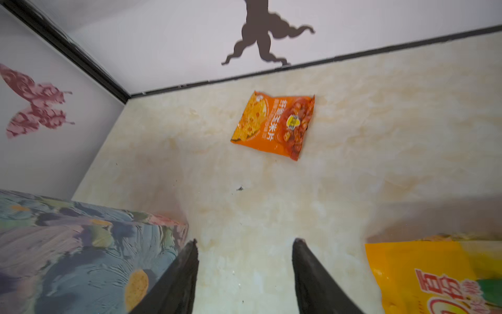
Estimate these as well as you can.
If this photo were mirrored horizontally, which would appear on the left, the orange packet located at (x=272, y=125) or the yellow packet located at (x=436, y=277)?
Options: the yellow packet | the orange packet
the yellow packet
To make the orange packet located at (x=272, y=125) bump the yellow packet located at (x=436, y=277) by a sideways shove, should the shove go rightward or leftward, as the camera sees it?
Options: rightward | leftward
rightward
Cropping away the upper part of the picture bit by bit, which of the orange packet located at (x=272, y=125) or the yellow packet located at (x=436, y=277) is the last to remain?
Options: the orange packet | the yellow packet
the yellow packet
